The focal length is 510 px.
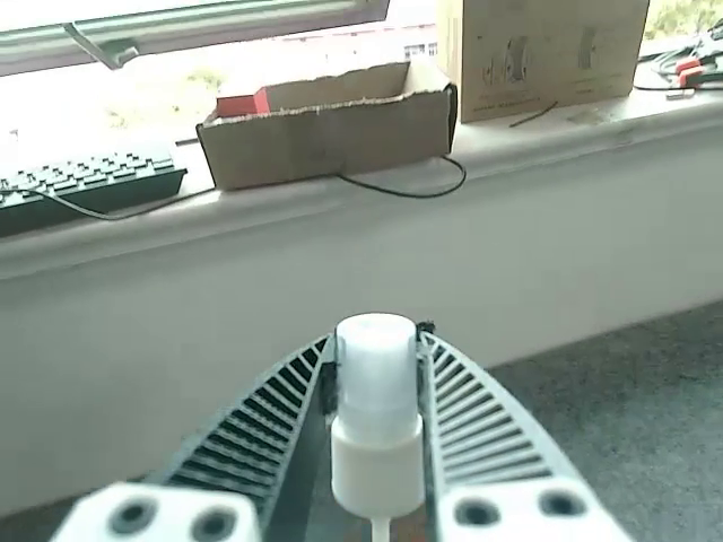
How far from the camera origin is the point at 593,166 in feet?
1.670

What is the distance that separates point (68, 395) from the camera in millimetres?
444

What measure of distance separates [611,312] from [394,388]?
56.7 cm

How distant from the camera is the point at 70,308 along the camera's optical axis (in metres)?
0.413

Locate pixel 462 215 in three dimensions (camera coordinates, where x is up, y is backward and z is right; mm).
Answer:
(53, -488, 97)

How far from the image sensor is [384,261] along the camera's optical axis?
484 millimetres

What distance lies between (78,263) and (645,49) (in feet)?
2.341

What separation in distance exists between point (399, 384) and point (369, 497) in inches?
1.21

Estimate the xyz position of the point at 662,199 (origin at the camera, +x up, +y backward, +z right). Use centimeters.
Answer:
(7.8, -55.7, 32.8)

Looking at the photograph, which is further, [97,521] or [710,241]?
[710,241]

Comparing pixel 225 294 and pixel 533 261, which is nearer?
pixel 225 294

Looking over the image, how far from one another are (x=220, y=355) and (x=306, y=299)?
0.309 feet

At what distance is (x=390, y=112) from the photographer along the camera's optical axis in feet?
1.220

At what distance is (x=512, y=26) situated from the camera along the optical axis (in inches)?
18.11

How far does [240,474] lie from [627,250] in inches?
23.08

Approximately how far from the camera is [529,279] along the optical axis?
0.549 metres

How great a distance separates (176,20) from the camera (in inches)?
29.59

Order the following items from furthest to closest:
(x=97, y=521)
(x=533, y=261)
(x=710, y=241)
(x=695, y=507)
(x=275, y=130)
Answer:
(x=710, y=241) → (x=533, y=261) → (x=695, y=507) → (x=275, y=130) → (x=97, y=521)

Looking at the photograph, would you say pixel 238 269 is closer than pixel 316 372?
No

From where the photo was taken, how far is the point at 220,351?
0.471 meters

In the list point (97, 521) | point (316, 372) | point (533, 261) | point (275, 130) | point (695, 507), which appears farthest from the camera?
point (533, 261)

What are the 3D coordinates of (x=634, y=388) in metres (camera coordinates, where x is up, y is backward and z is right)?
(-0.124, -0.537, 0.286)

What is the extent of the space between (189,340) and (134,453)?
131mm
